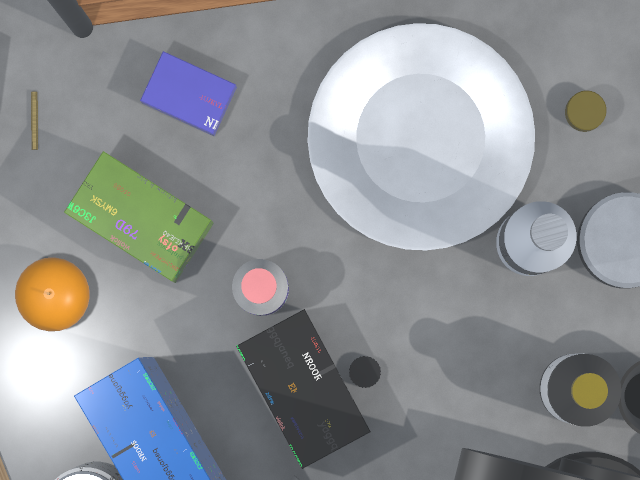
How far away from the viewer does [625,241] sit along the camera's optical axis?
2.524 metres

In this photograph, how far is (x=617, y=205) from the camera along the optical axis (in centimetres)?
252.5

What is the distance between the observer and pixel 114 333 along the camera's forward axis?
100.65 inches

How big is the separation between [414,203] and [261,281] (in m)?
0.193

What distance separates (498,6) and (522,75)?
0.066 metres

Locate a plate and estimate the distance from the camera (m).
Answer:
(421, 136), 2.559 m

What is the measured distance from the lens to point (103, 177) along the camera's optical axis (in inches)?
98.19

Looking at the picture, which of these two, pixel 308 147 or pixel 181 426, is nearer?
pixel 181 426

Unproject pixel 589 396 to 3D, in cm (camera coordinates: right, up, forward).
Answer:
(22.7, -13.2, 240.0)

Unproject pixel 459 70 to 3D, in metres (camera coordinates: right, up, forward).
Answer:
(0.125, 0.152, 2.556)

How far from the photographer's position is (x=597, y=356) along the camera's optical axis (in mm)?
2447

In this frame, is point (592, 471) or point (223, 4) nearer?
point (592, 471)

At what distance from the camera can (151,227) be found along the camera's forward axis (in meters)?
2.492

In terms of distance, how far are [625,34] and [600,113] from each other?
80 millimetres

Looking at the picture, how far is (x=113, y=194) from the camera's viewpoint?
249.3 centimetres

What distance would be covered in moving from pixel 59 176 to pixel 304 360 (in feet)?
0.937

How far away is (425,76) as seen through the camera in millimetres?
2561
